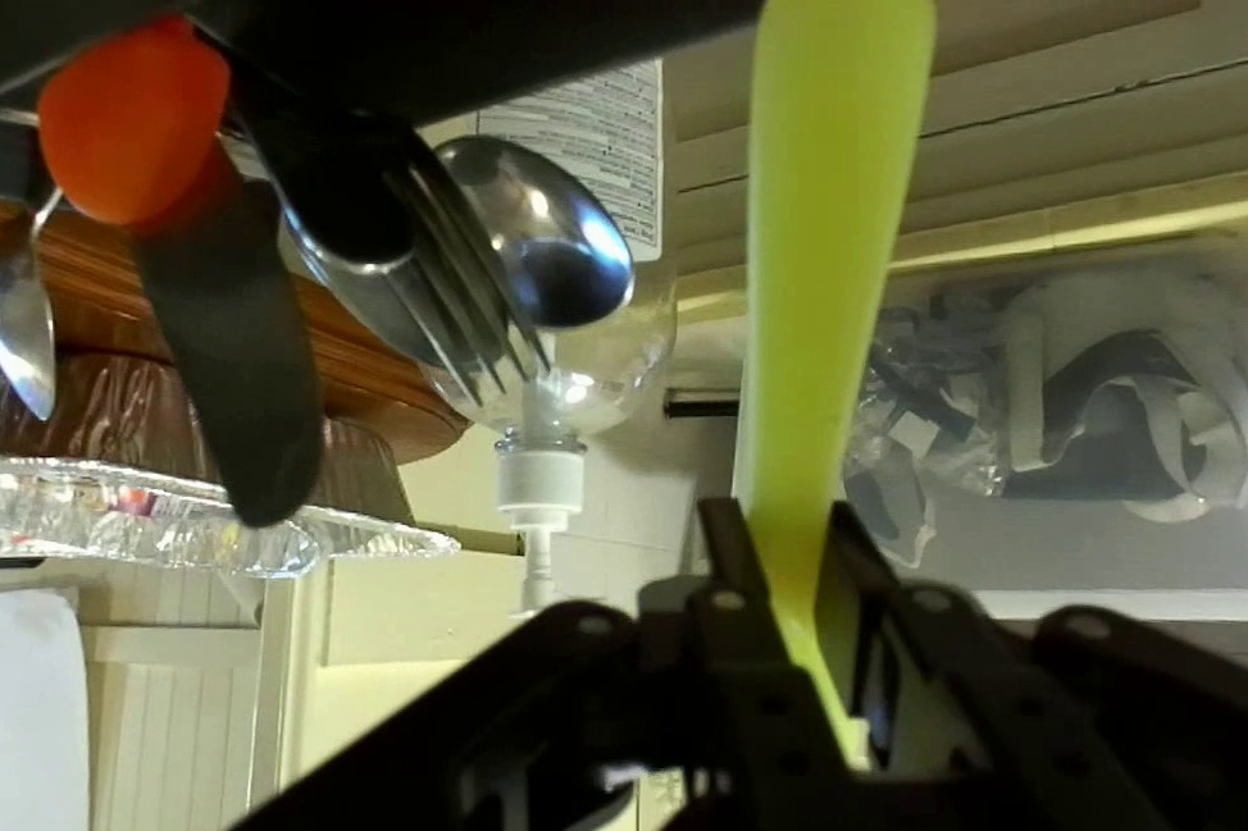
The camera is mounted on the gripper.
Input: The spoon at (559, 236) less wide than 0.01 m? Answer yes or no.
Output: no
Input: Estimate the physical length of the spoon at (559, 236) from the picture. Answer in meters. No need to be exact.
Output: approximately 0.05 m
Input: Where along the depth axis is the spoon at (559, 236), counting from the camera in meters? No need to be exact.
Output: approximately 0.21 m
Input: I'm trying to tell which is farther from the camera, the dark blade at (245, 359) or the fork at (470, 256).
Output: the fork
